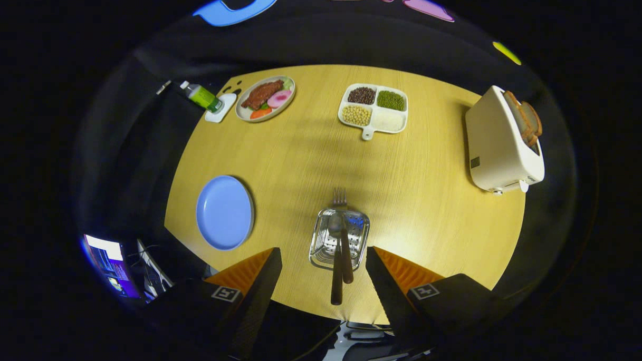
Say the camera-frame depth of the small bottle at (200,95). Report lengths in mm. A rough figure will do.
405 mm
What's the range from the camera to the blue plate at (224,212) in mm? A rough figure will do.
392 mm
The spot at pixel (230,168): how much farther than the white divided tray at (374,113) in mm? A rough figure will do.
78 mm
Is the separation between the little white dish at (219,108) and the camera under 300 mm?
no
